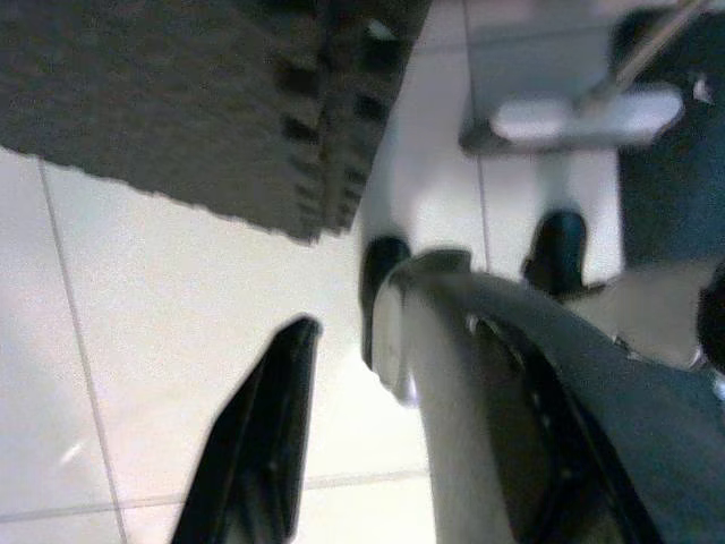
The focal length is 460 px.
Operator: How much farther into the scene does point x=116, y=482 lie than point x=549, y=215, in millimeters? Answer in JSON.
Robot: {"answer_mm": 95}
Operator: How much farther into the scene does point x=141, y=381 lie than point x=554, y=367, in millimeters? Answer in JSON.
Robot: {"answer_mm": 553}
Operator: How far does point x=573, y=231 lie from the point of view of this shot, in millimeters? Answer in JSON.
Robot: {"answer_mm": 558}
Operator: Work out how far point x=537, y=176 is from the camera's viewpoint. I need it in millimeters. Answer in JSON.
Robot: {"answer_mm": 555}
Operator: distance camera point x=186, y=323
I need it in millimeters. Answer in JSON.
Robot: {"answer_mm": 617}
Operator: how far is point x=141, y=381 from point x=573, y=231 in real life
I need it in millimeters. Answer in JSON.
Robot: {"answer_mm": 607}
